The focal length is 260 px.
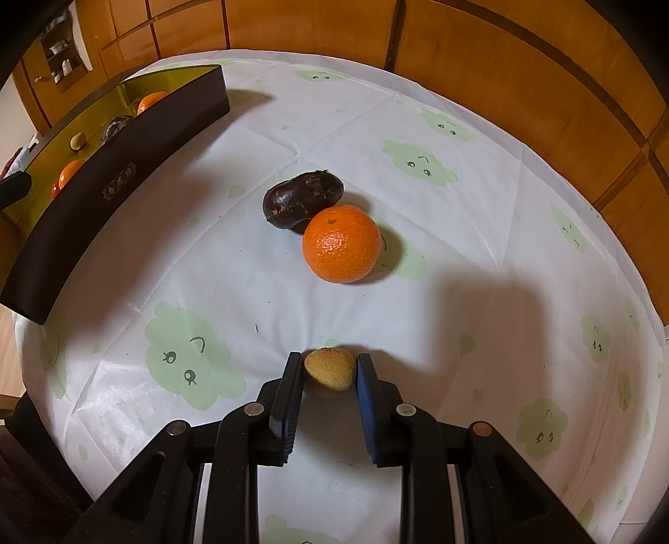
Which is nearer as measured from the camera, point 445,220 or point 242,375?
point 242,375

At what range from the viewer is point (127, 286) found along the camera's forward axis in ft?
0.417

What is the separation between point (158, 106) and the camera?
4.90 inches

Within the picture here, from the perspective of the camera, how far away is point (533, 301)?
0.484ft

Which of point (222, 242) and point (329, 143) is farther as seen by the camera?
point (329, 143)

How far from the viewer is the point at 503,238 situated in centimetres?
16.5

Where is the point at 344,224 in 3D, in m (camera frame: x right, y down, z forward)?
(0.007, -0.032, 0.116)

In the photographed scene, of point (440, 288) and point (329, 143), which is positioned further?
point (329, 143)

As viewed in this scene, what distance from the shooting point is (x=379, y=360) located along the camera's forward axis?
126 mm

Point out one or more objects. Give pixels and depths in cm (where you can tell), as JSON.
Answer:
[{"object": "box", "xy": [112, 176]}, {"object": "small tan fruit", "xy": [330, 370], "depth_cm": 10.7}, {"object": "dark fruit", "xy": [301, 200], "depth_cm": 12.3}]

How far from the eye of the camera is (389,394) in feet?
0.295

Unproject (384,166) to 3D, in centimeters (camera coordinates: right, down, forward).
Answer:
(4.2, -9.7, 18.0)

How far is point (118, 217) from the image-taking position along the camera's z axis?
14.5 centimetres

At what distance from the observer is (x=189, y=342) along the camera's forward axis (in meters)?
0.120

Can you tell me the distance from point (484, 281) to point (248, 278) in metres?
0.149

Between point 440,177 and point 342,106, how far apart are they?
12.4cm

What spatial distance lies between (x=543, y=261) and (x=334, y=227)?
0.613ft

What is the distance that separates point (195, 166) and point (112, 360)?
0.154 metres
